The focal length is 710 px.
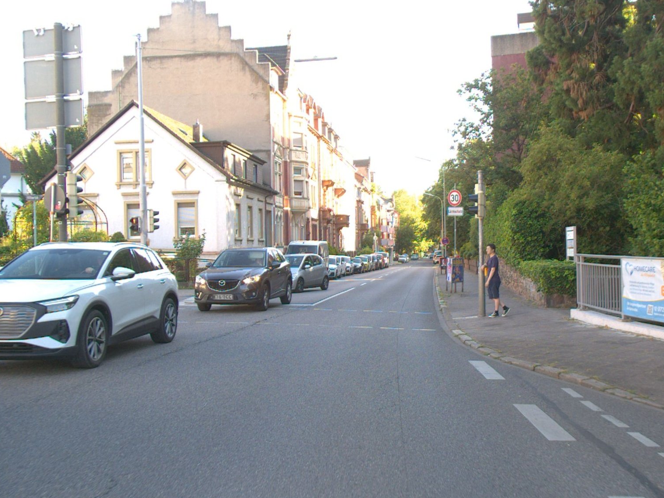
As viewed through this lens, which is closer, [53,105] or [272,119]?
[53,105]

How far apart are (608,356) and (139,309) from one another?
6.98 metres

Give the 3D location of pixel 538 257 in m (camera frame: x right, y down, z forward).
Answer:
(6.52, 0.26, 22.06)

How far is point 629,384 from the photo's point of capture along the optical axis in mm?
8378

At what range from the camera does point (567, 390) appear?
8209 mm

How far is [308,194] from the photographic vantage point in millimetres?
60842

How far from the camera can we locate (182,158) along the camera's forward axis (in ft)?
138

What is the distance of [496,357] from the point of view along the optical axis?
10851 millimetres

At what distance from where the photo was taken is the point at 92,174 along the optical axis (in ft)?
141

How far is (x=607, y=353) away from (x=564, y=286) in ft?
25.3

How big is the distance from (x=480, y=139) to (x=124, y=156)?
2124 centimetres

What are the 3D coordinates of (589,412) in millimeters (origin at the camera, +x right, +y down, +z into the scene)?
(2613, 1578, 7068)

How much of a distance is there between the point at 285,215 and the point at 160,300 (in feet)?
151

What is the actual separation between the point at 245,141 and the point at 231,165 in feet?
32.0

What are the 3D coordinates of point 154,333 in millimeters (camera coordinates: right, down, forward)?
(-2957, 1353, 12046)

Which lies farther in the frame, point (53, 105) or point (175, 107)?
point (175, 107)

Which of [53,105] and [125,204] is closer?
[53,105]

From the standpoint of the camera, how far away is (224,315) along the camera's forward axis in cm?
1768

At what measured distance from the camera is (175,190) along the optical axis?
42.2 metres

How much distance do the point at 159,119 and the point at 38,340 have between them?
1453 inches

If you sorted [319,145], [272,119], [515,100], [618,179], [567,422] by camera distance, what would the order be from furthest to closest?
1. [319,145]
2. [272,119]
3. [515,100]
4. [618,179]
5. [567,422]

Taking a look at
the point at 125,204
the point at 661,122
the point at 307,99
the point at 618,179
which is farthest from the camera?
the point at 307,99

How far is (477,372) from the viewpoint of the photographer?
9312mm
